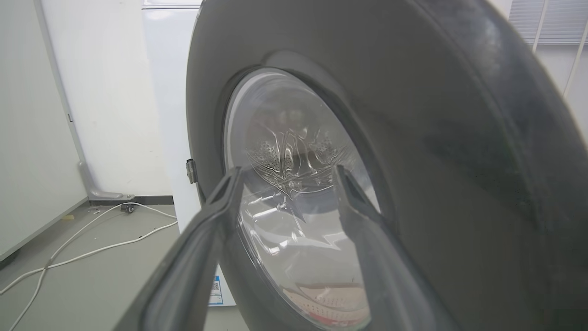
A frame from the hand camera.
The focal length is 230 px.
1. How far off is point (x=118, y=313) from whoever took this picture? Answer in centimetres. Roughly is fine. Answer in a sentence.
In this image, the depth of point (x=118, y=313) is roughly 62 cm.
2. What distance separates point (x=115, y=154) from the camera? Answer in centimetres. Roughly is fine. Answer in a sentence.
The range from the camera to point (x=115, y=154) is 103 cm.
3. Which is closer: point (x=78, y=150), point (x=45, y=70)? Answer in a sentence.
Depth-wise, of point (x=78, y=150) and point (x=45, y=70), the nearer is point (x=45, y=70).
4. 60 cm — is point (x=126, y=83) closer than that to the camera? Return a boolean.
False
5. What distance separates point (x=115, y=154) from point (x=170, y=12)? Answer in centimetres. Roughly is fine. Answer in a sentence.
The distance from point (x=115, y=154) to point (x=170, y=12) is 94 cm.
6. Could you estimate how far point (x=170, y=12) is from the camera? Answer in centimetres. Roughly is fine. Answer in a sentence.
Along the camera's viewing axis, point (x=170, y=12) is 37 cm out.
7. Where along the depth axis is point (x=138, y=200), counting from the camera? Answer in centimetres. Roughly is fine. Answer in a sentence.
The camera sees point (x=138, y=200) at a depth of 113 cm.
